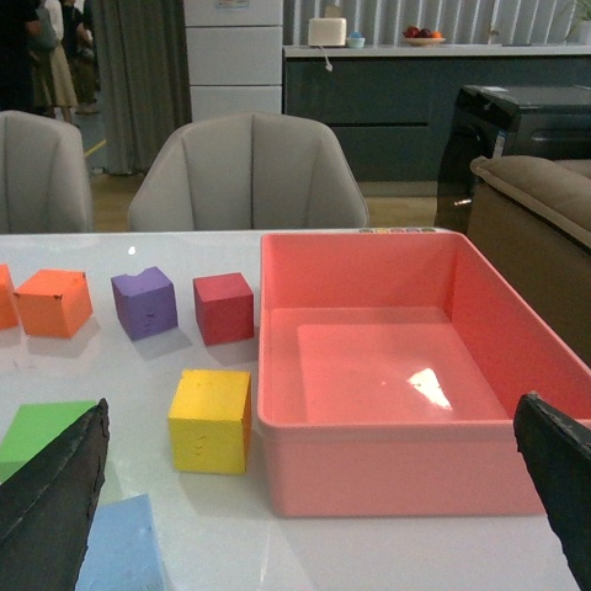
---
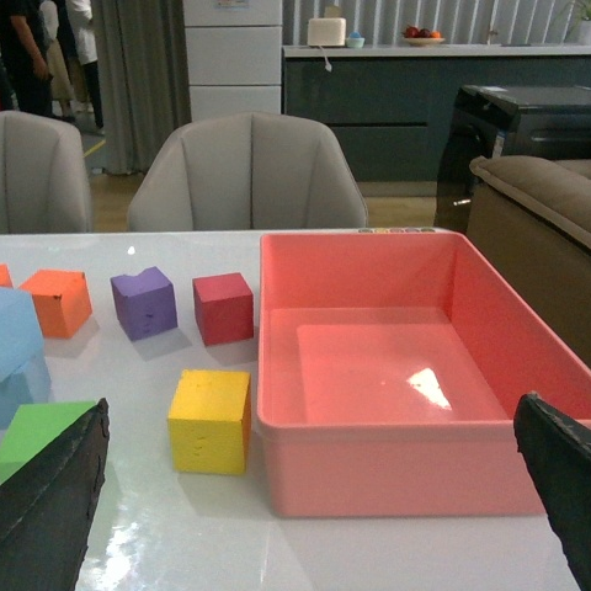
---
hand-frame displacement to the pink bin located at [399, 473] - 9 centimeters to the right / 21 centimeters down / 16 centimeters forward.
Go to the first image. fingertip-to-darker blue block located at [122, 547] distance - 24 centimeters.
